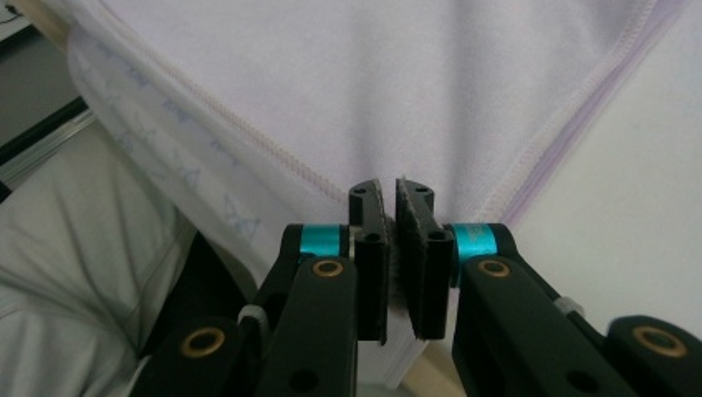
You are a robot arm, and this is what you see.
Query: Looking at this photo, what's the depth of the point at x=474, y=83?
Result: 174 mm from the camera.
Query: How far back from the lens is the point at x=202, y=151?
Result: Depth: 188 mm.
Query: In terms of distance from the camera, does the point at x=457, y=134 exceed the point at x=325, y=273? True or false?
Result: True
Query: If you stretched a string from the point at x=474, y=83 straight to the point at x=325, y=273, how long would it be?
Result: Around 142 mm.
